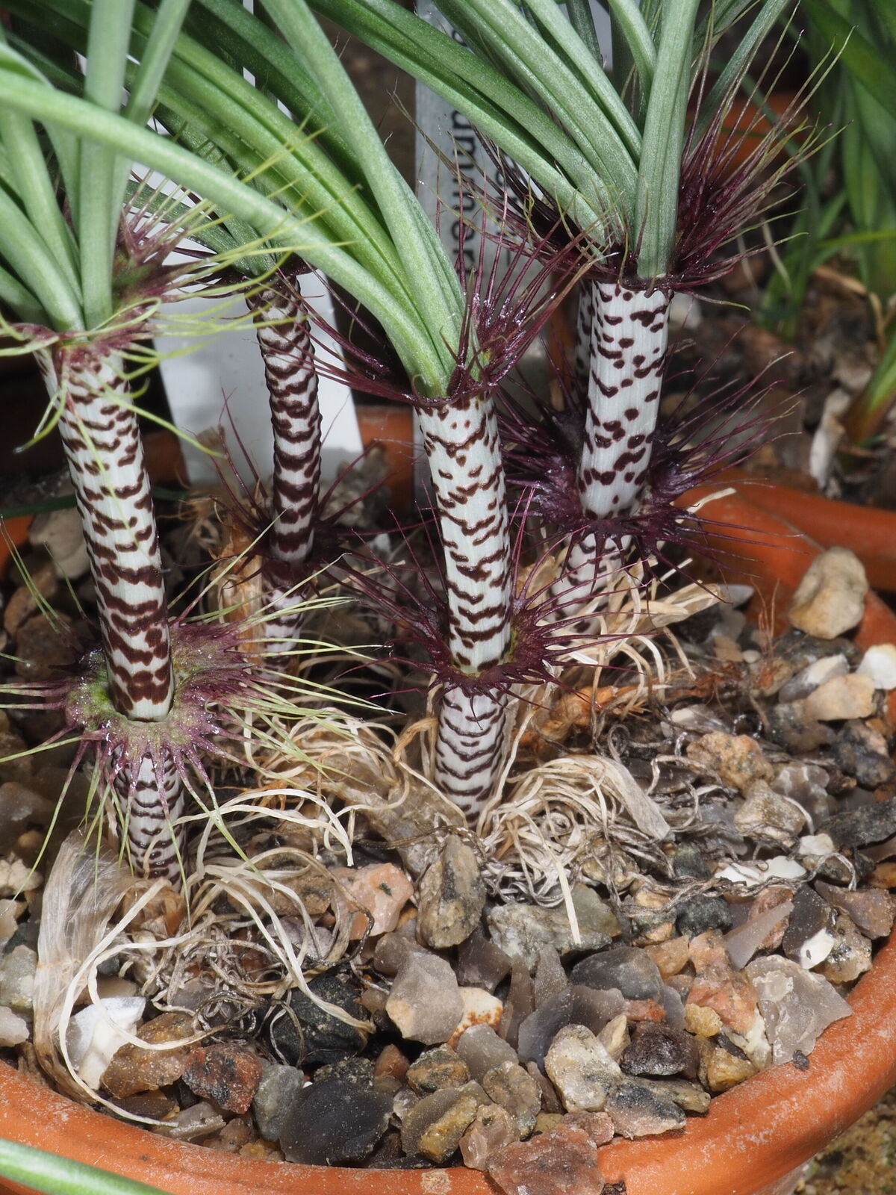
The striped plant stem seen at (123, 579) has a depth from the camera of twenty centimetres.
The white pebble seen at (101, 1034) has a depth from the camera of twenty-two centimetres.
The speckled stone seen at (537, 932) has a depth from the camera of twenty-three centimetres.
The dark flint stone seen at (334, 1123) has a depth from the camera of twenty-one centimetres.
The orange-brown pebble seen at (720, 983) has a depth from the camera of twenty-three centimetres.
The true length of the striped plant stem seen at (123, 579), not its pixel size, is six centimetres.
